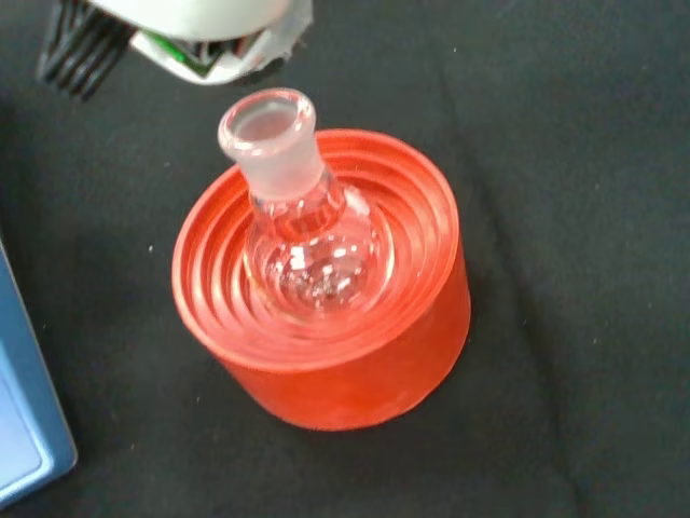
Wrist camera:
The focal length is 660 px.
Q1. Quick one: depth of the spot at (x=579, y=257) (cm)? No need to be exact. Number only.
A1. 24

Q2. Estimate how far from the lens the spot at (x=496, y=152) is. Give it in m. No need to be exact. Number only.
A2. 0.27

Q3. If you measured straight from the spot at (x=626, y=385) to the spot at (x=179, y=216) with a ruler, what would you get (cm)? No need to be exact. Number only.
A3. 19

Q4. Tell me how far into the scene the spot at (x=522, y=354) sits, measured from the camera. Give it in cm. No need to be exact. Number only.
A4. 23

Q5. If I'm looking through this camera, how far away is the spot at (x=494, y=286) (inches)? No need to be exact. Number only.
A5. 10

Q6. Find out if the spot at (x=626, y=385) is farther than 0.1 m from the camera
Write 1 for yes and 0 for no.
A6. 1

